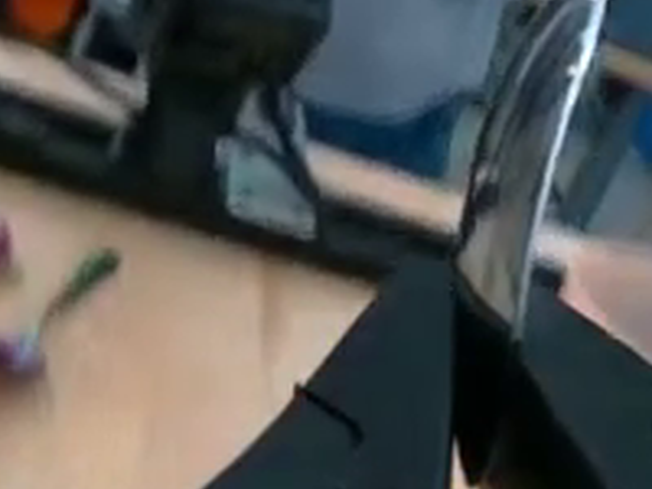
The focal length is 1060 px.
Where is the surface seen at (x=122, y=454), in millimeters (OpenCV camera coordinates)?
(-73, 74, 390)

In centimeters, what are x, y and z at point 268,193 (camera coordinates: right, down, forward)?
(-3.1, -2.9, 58.2)

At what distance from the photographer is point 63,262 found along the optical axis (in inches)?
19.17

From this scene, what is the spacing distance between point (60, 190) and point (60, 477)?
209mm

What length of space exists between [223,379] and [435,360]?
0.378 meters

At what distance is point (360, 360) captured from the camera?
0.270 ft

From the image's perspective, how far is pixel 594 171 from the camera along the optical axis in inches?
101.17

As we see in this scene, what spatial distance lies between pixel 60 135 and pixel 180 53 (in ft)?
0.272

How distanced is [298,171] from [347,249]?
55mm

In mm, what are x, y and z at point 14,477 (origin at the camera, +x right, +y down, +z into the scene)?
(-103, 76, 360)

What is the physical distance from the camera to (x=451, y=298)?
0.312ft

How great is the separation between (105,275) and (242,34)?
13.3 centimetres

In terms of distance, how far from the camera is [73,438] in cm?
38.6

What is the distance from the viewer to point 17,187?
53.0cm

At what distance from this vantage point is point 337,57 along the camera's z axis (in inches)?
37.77

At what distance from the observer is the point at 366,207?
620 millimetres

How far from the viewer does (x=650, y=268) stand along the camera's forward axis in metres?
0.580
